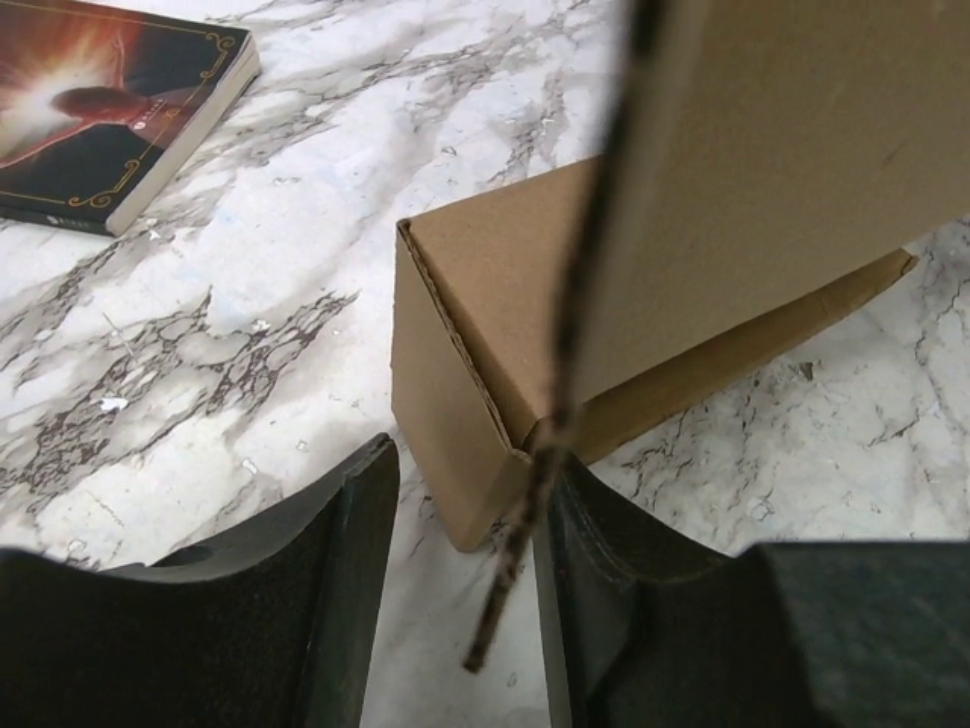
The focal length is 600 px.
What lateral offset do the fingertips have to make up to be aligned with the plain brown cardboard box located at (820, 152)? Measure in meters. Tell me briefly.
0.064 meters to the right, approximately.

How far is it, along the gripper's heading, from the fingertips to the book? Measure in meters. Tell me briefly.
The book: 0.213 meters.

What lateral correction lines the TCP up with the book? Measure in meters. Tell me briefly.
It comes to 0.179 meters to the left.

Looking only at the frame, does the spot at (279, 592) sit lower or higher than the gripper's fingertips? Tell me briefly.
In the frame, the spot at (279, 592) appears lower than the gripper's fingertips.

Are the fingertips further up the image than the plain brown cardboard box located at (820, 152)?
No.

